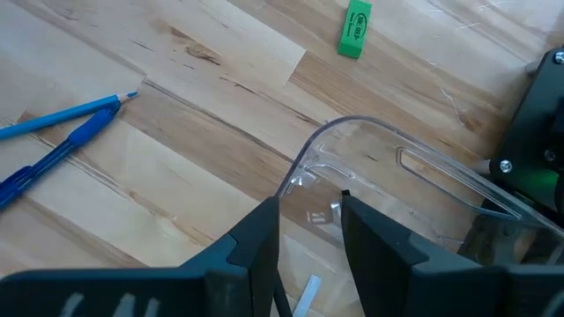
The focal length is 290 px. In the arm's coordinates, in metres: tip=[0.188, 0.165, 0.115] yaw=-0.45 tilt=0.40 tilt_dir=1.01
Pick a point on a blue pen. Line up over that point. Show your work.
Blue pen: at (16, 184)
Going straight down, the gripper lands at: (293, 188)
Error right in the image ≈ -0.212 m
Error up in the image ≈ 0.003 m
Image right, in the arm's axes = (cos(yaw), sin(yaw)) = (cos(-0.45), sin(-0.45)) = (0.900, -0.435)
Image up, in the arm's axes = (-sin(yaw), cos(yaw)) = (0.435, 0.900)
Move = error right * image right + error up * image up = -0.212 * (0.900, -0.435) + 0.003 * (0.435, 0.900) = (-0.189, 0.095) m
Goal = tip + move = (0.188, 0.165) + (-0.189, 0.095) = (-0.001, 0.260) m
Distance to move = sqrt((-0.189)^2 + 0.095^2) = 0.212 m
Lined up already (within 0.02 m)? 0.212 >= 0.02, so no
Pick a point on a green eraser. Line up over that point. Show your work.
Green eraser: at (355, 26)
Going straight down, the gripper lands at: (293, 188)
Error right in the image ≈ 0.054 m
Error up in the image ≈ 0.139 m
Image right, in the arm's axes = (cos(yaw), sin(yaw)) = (cos(-0.45), sin(-0.45)) = (0.900, -0.435)
Image up, in the arm's axes = (-sin(yaw), cos(yaw)) = (0.435, 0.900)
Move = error right * image right + error up * image up = 0.054 * (0.900, -0.435) + 0.139 * (0.435, 0.900) = (0.109, 0.102) m
Goal = tip + move = (0.188, 0.165) + (0.109, 0.102) = (0.297, 0.267) m
Distance to move = sqrt(0.109^2 + 0.102^2) = 0.149 m
Lined up already (within 0.02 m)? 0.149 >= 0.02, so no
